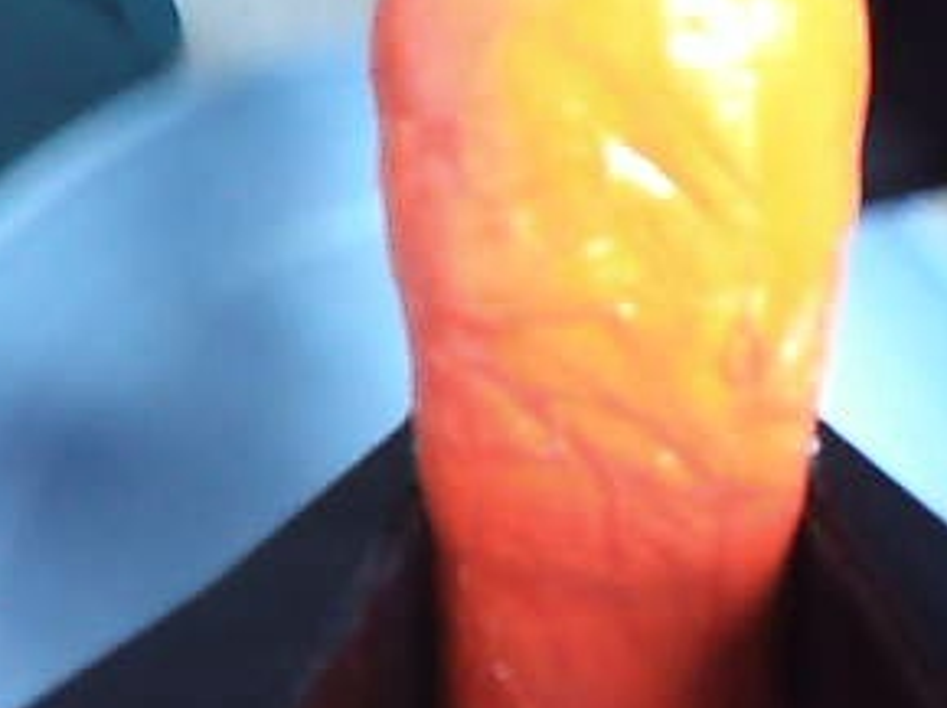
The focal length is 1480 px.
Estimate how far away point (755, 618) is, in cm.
11.0
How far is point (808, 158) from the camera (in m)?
0.10
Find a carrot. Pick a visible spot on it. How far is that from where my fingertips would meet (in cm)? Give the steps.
Where the fingertips would meet: at (611, 448), depth ≈ 13.3 cm
Carrot: at (622, 47), depth ≈ 9.6 cm
Forward = object depth − fingertip depth = 9.6 − 13.3 = -3.7 cm
Right of the fingertips ≈ 0.1 cm
Down from the fingertips ≈ -3.4 cm
Distance = √(forward² + right² + down²) = √((-3.7)² + 0.1² + (-3.4)²) = 5.0 cm
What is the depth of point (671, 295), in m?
0.10
